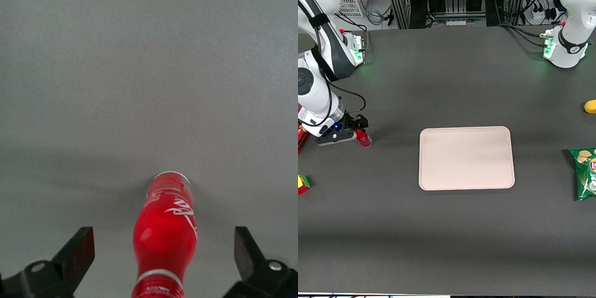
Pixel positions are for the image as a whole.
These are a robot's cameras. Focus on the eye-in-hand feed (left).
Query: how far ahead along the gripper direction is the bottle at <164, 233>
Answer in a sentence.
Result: The gripper's remaining advance to be level with the bottle at <164, 233> is 0.016 metres.
